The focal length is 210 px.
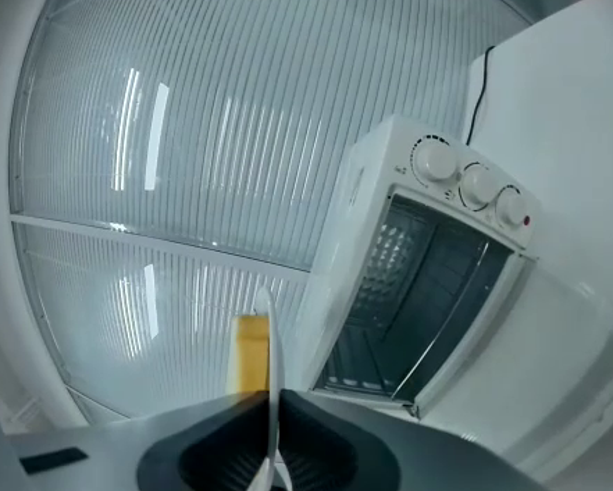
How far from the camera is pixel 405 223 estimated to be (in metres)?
0.46

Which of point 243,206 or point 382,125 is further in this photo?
point 243,206

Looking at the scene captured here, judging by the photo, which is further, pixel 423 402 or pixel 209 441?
pixel 423 402

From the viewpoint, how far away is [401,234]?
472 mm

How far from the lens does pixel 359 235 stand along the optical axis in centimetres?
22.5

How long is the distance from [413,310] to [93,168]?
924mm

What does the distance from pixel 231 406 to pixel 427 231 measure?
1.641 feet

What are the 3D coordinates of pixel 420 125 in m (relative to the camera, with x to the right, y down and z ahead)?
(0.113, -0.120, 0.193)

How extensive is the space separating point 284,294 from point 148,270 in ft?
1.34

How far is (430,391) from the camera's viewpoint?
0.30 m

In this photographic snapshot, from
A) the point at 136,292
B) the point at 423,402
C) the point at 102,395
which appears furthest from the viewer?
the point at 102,395

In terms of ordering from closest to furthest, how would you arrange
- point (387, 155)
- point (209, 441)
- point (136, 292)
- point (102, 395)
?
point (209, 441) < point (387, 155) < point (136, 292) < point (102, 395)

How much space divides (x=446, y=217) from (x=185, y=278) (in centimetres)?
58.6

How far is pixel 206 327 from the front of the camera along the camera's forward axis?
21.80 inches

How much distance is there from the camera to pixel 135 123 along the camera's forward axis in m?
0.42

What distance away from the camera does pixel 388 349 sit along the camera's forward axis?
445 mm

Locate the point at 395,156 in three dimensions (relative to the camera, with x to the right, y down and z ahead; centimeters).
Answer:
(8.7, -8.7, 20.0)

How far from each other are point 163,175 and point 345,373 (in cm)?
61.6

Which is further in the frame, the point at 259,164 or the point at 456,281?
the point at 259,164

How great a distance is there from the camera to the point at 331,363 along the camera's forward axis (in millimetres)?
364

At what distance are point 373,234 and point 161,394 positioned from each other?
3.372ft

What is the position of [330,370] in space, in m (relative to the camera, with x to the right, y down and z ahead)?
(0.050, 0.227, 0.346)

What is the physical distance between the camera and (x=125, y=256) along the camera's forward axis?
1.613 feet
